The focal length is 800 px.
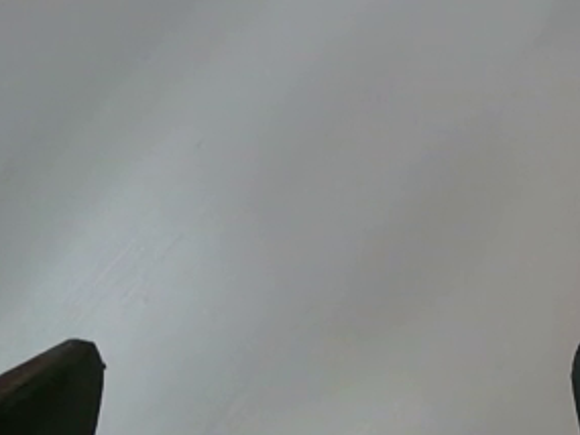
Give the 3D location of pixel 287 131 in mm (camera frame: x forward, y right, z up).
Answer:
(578, -1, 62)

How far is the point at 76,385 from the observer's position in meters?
0.137

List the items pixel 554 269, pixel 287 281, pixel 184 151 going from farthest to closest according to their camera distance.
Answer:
pixel 184 151
pixel 287 281
pixel 554 269

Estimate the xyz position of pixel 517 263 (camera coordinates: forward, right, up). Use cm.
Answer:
(51.6, 15.1, -3.0)

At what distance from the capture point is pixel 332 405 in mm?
518

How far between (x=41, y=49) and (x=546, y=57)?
0.384 meters

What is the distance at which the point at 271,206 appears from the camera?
565 mm

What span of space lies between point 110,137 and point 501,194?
0.289 meters

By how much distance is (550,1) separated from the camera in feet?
1.844

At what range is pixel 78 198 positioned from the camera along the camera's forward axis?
60.0cm

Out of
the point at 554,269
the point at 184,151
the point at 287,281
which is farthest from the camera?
the point at 184,151

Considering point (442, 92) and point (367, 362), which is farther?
point (442, 92)

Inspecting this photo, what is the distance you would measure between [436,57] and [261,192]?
15.8 centimetres

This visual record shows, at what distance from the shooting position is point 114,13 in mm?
637

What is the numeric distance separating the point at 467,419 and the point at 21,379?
0.420 m

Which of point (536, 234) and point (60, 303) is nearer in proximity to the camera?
point (536, 234)

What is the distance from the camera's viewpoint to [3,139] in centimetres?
62.8

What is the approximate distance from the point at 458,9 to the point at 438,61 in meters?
0.044

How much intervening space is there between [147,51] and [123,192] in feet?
0.367

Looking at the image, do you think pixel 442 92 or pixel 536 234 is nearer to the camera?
pixel 536 234

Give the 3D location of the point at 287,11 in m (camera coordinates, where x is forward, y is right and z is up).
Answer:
(0.605, -0.001, 0.154)

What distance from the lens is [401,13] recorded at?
23.00 inches

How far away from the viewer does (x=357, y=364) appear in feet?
1.711
